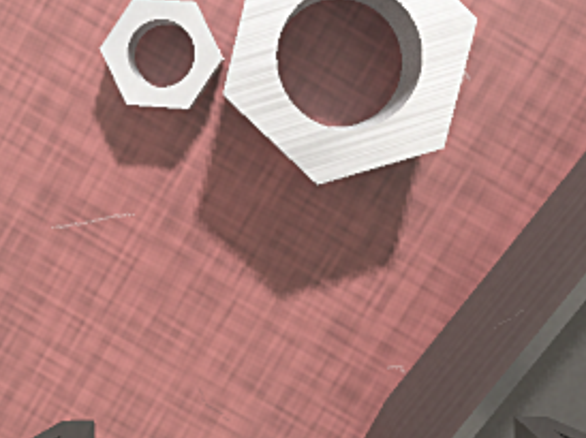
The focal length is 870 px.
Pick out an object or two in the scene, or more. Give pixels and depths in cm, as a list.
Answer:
- nut (413, 22): 14.6 cm

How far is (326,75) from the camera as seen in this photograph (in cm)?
16.6

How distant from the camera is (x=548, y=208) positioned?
167 millimetres

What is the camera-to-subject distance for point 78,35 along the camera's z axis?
163mm

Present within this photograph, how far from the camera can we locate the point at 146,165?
16.7 centimetres

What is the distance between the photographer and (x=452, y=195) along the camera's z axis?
0.170 meters
